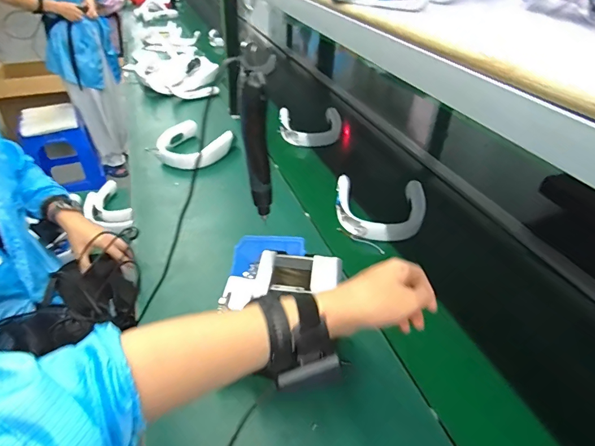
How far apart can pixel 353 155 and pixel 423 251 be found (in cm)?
165.9

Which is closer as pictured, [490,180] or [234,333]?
[234,333]

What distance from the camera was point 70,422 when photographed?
0.281m

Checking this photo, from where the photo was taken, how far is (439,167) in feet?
6.599

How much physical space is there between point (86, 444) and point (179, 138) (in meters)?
1.070

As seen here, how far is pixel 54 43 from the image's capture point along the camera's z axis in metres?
2.119

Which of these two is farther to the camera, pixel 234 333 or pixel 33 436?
pixel 234 333

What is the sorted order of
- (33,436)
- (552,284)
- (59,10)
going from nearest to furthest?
(33,436), (552,284), (59,10)

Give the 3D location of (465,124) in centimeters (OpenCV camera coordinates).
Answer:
(75.8, -44.6, 186.6)

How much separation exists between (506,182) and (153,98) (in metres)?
1.474

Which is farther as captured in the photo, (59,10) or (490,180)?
(59,10)

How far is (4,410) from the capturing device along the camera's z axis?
25.2cm

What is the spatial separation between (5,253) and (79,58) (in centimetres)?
182.2

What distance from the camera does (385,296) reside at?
43.5 cm

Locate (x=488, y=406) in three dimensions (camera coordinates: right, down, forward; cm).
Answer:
(35.4, 34.3, 77.2)

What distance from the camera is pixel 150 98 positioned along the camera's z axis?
62.73 inches

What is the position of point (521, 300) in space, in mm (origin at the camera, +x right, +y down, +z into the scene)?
(437, 151, 815)

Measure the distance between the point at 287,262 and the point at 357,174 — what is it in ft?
6.198

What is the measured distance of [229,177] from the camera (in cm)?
113.9

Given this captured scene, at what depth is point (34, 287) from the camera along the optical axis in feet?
2.563

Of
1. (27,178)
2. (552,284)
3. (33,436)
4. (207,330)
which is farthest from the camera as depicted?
(27,178)

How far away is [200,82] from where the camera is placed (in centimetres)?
170.1

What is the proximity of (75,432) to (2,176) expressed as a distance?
0.700 m
